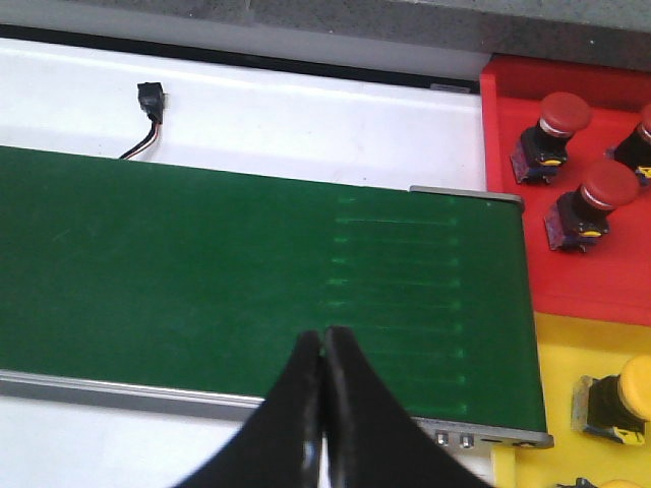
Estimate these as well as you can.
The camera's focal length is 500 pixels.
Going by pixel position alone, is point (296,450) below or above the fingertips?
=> below
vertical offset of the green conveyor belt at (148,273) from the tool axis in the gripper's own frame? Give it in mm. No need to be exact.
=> down by 59
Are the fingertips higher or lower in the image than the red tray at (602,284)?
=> lower
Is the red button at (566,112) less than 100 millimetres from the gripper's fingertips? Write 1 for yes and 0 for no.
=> 0
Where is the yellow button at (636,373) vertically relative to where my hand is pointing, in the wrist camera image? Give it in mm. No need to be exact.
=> down by 101
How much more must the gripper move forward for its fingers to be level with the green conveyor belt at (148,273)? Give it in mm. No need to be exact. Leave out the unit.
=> 176
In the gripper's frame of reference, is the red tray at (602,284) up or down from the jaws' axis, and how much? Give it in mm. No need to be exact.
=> down by 101
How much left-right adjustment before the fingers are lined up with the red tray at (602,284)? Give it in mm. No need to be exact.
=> right by 209
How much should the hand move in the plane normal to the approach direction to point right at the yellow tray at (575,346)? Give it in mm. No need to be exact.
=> right by 175 and down by 131
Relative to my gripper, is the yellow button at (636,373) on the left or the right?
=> right
